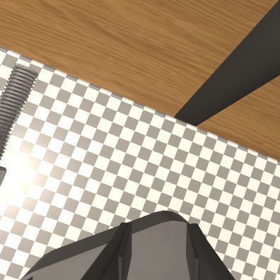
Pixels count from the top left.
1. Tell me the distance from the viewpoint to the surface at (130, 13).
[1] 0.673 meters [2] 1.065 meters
2
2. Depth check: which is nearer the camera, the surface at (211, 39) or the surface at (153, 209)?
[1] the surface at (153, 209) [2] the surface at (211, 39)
1
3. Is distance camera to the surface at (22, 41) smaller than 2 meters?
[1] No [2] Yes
2
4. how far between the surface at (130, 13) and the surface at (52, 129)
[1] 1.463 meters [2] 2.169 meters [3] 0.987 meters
3
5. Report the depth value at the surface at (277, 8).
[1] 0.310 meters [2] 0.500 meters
1
